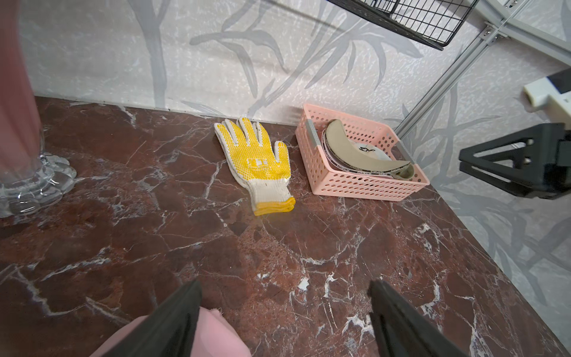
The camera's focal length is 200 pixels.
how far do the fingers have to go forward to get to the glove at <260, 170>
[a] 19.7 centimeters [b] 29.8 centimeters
b
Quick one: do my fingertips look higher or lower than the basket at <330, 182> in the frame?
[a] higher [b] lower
b
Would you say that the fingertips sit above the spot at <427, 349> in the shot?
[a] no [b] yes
b
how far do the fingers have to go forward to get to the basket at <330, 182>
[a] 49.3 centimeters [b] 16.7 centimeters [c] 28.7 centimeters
c
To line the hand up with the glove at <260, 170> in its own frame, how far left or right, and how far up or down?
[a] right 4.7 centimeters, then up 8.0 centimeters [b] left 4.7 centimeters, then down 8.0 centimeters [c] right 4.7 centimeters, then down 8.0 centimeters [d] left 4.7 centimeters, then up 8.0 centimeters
b
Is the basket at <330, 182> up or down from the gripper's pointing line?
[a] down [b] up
a
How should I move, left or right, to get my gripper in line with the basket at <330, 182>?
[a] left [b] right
b
